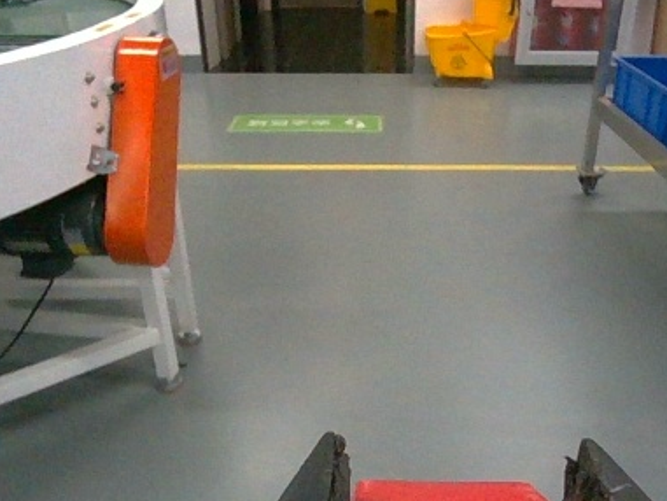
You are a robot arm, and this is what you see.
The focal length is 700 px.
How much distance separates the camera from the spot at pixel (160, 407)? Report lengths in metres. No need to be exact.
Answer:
Its depth is about 1.72 metres.
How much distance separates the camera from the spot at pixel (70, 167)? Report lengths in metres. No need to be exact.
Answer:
Its depth is about 1.33 metres.
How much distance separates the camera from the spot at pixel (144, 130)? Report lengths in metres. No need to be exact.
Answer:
Its depth is about 1.40 metres.
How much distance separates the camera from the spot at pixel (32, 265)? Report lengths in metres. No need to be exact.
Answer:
Its depth is about 1.51 metres.
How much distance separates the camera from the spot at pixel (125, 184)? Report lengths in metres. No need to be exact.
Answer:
Its depth is about 1.40 metres.
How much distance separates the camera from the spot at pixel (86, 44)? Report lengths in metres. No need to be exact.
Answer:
Its depth is about 1.33 metres.
